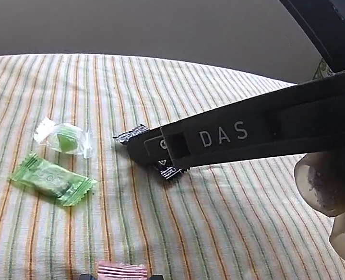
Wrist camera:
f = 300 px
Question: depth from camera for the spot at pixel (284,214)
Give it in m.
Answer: That's 0.181m.

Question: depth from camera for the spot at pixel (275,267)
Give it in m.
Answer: That's 0.144m.

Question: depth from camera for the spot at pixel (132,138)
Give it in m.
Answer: That's 0.179m.

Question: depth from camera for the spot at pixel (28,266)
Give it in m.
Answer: That's 0.108m.

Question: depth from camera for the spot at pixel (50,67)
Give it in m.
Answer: That's 0.272m.

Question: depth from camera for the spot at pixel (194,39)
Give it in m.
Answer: That's 0.779m.

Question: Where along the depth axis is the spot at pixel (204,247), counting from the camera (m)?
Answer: The depth is 0.143m.

